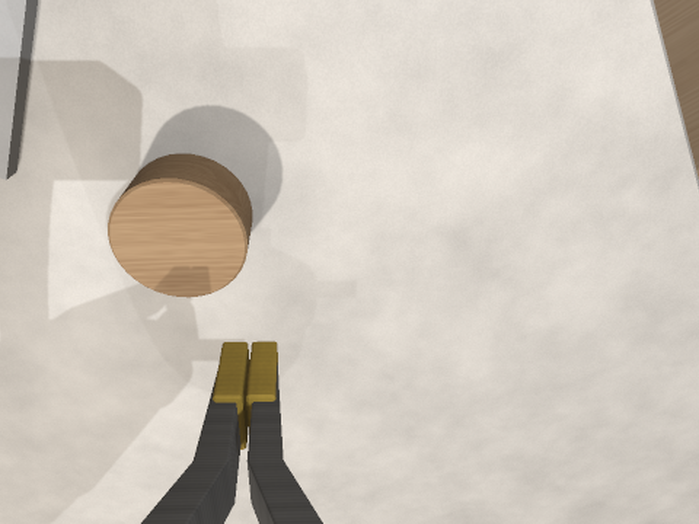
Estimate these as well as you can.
The distance between the lens and the cylinder at [182, 226] is 18.2 centimeters.
The spot at [158, 405] appears at a camera distance of 27.8 centimeters.
Measured from the camera, the spot at [385, 147] is 20.4 centimeters away.
